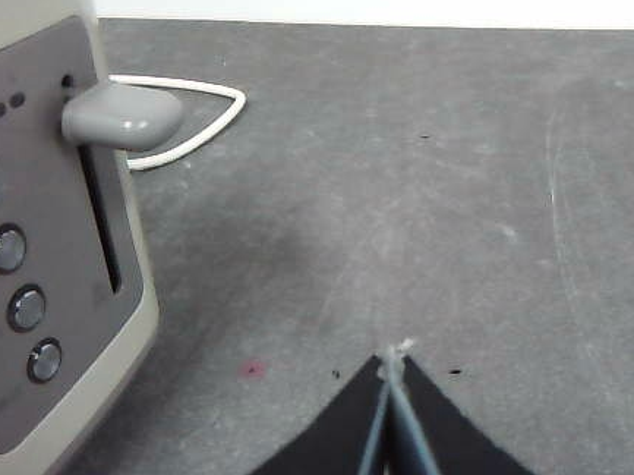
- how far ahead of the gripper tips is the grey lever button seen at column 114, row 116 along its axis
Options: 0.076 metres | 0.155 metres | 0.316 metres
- 0.076 metres
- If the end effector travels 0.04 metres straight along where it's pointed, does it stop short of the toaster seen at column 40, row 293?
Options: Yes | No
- Yes
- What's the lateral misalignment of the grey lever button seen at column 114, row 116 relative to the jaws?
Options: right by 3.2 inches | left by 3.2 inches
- left by 3.2 inches
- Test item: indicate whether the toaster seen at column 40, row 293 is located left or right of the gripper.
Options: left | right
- left
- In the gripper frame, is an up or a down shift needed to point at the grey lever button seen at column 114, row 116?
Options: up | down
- up
